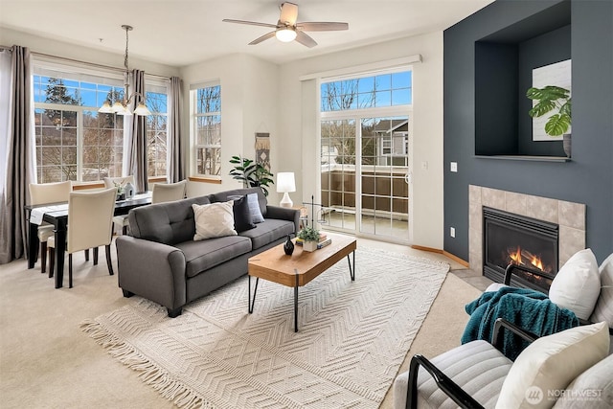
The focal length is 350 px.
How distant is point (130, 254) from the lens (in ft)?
10.1

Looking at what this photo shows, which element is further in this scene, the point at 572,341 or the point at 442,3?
the point at 442,3

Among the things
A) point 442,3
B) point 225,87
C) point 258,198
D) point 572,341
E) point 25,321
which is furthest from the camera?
point 225,87

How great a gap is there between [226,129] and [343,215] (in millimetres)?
2401

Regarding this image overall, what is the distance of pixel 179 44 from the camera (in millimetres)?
5020

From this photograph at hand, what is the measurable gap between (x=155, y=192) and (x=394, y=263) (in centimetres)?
311

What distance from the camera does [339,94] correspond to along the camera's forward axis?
18.3ft

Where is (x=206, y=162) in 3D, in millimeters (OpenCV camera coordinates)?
(-1819, -766, 6336)

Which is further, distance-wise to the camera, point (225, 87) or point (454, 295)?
point (225, 87)

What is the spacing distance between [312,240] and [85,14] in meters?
3.66

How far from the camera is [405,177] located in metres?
5.06

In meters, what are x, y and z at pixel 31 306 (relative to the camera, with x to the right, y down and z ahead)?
(-2.43, 0.90, 3.08)

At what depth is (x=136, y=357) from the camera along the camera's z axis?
7.60 feet

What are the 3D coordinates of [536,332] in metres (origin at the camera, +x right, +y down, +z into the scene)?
(1.15, 0.64, 1.73)

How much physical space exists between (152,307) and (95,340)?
55 centimetres

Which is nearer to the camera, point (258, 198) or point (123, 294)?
point (123, 294)

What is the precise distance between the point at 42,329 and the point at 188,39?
3.89m

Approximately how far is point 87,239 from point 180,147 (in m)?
3.15

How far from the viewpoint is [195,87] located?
6.18 m

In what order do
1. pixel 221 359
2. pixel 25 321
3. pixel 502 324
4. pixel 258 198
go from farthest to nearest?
pixel 258 198 → pixel 25 321 → pixel 221 359 → pixel 502 324

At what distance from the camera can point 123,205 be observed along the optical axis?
4.27 metres

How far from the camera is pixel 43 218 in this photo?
11.9ft

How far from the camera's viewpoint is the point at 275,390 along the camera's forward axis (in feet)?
6.55
